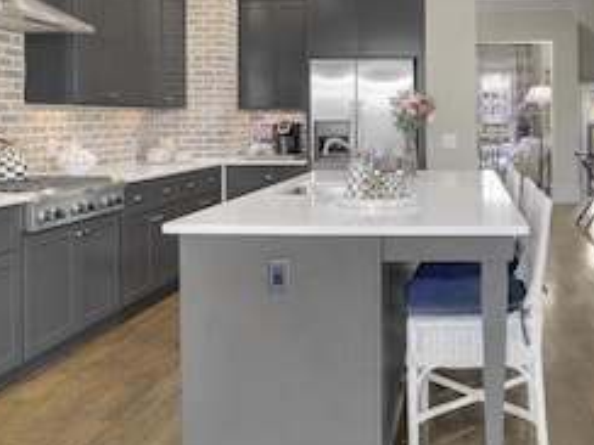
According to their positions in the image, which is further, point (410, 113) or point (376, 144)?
point (376, 144)

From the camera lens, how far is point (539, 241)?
2.37 meters

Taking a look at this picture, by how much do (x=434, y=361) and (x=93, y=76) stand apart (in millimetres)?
3269

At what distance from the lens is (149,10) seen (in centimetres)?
546

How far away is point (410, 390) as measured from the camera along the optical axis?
2552mm

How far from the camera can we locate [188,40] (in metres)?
6.34

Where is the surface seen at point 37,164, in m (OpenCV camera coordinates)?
(-1.61, -0.41, 4.80)

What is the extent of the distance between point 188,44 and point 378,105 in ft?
6.05

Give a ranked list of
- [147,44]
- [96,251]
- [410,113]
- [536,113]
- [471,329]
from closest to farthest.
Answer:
1. [471,329]
2. [410,113]
3. [96,251]
4. [147,44]
5. [536,113]

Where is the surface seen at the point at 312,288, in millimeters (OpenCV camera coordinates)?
(71, 217, 2462)

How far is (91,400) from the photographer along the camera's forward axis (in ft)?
11.7

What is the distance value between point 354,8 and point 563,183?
212 inches

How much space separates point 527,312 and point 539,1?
322 inches

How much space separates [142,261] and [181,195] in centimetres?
65

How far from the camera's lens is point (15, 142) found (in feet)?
15.0

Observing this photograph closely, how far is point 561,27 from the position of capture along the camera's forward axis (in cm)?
953

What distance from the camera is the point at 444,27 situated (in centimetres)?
558

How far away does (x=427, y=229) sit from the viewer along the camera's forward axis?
7.56 ft

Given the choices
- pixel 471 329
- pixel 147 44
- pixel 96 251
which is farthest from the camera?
pixel 147 44

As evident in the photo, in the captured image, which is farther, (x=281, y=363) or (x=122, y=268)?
(x=122, y=268)

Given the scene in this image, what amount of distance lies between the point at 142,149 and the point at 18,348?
2.80m

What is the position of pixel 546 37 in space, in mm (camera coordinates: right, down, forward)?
(3735, -2764, 9551)

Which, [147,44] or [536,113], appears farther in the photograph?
[536,113]
